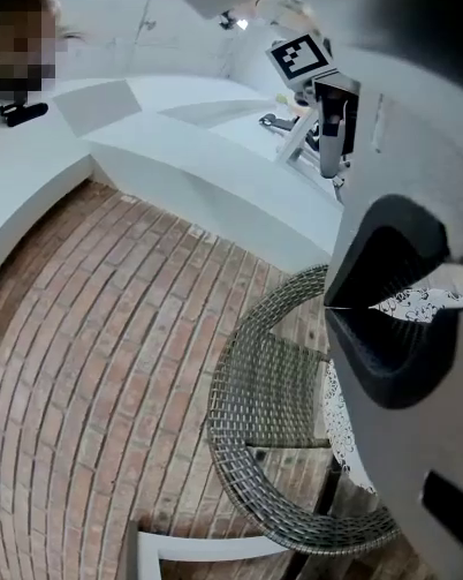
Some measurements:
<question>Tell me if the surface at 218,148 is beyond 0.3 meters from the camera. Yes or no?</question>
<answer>Yes</answer>
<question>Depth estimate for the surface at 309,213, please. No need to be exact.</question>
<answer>Around 0.64 meters</answer>
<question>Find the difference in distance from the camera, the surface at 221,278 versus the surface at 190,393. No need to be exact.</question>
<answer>Around 0.19 meters</answer>
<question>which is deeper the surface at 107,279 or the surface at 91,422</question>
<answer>The surface at 107,279</answer>
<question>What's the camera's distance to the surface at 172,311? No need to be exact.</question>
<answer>Around 0.50 meters</answer>
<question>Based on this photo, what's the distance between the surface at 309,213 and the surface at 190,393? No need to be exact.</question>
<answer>Around 0.76 meters</answer>
